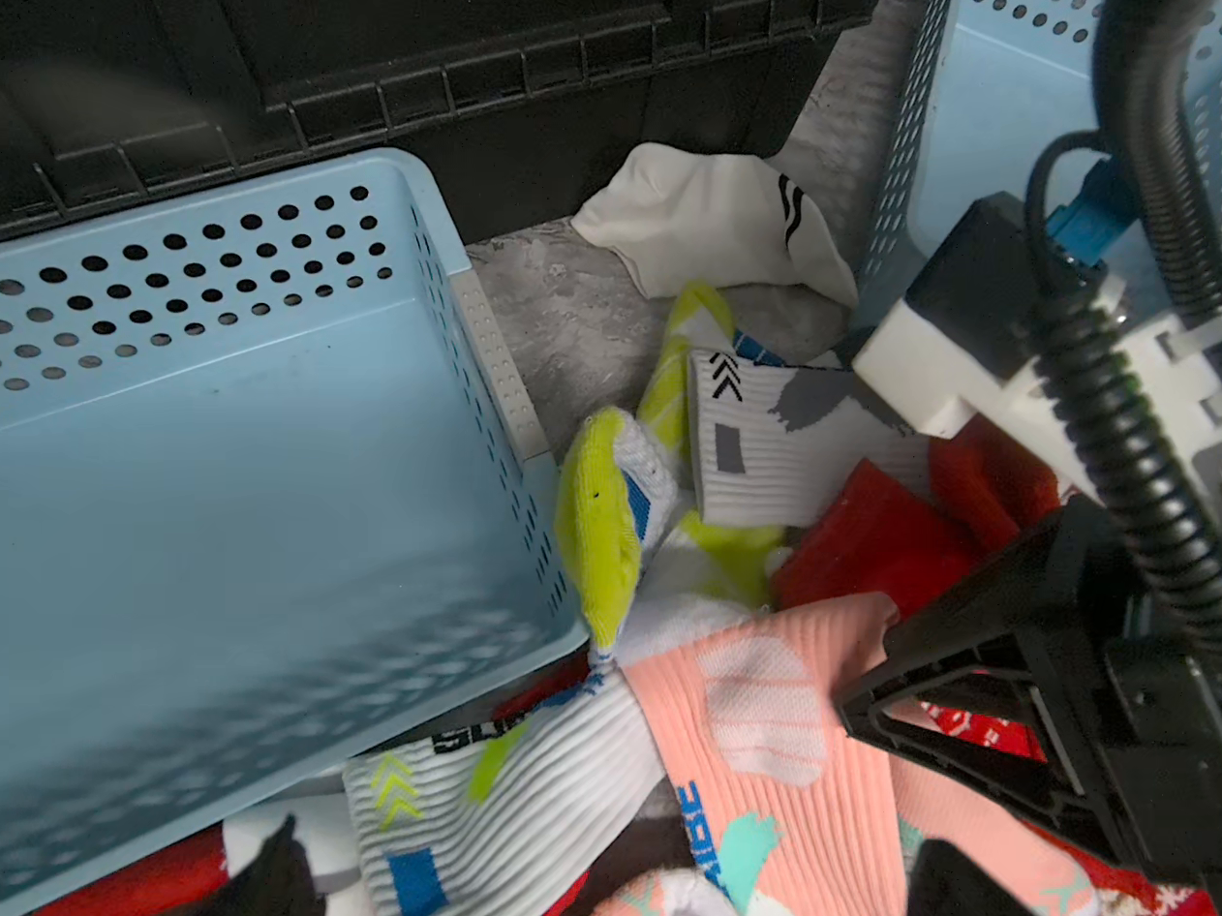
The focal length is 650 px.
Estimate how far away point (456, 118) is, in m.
0.26
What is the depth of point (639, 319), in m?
0.36
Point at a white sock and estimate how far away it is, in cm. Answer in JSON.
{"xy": [786, 425], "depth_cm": 29.5}
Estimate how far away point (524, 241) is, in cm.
36.4
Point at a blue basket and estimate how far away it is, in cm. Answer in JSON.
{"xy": [128, 537], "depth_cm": 29.2}
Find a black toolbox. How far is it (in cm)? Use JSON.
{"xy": [38, 94], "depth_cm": 20.3}
